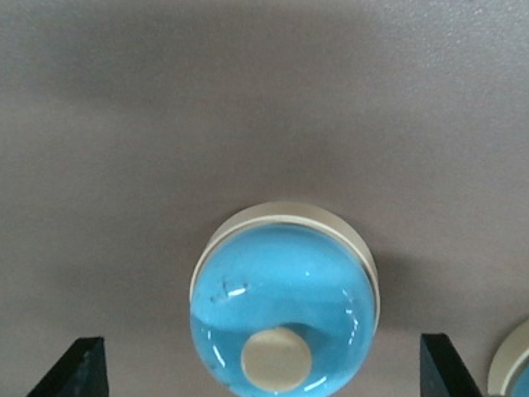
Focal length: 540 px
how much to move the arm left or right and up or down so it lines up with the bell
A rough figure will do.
right: 6 millimetres and up: 13 millimetres
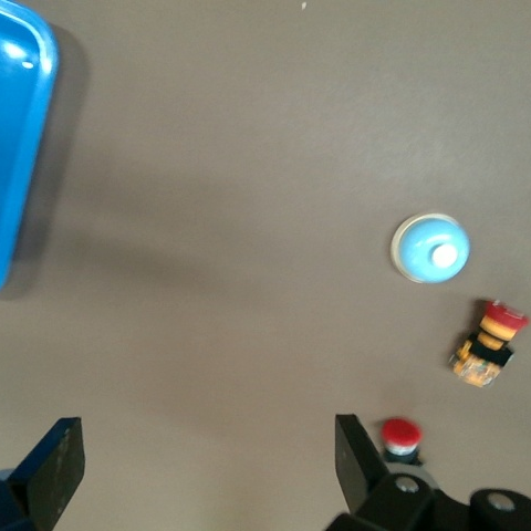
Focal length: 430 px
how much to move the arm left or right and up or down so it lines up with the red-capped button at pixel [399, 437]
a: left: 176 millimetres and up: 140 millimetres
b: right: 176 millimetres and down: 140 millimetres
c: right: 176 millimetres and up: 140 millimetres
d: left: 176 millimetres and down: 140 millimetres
b
